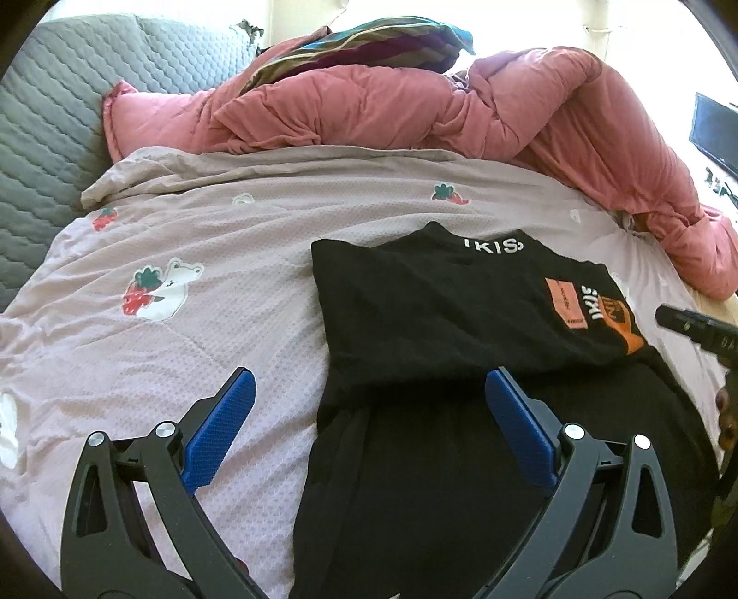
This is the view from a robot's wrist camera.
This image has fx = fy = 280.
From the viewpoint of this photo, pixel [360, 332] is 0.202 m away.
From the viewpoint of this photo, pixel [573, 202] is 0.469 m away.
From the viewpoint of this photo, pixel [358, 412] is 0.161 m away.
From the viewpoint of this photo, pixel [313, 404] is 0.173 m away.
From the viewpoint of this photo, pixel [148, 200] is 0.357 m away.
